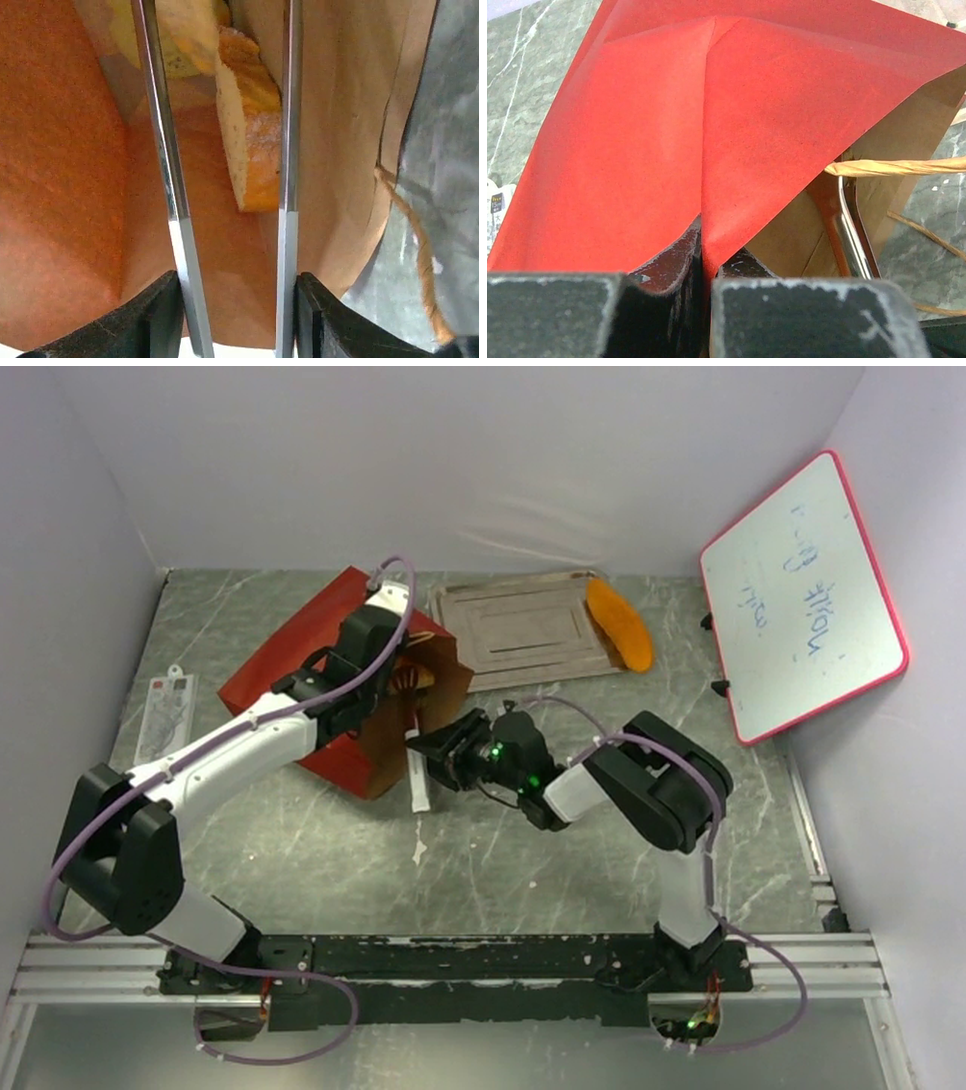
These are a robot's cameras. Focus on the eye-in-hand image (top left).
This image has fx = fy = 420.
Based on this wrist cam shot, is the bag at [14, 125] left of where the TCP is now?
yes

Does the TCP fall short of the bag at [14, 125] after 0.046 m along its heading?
yes

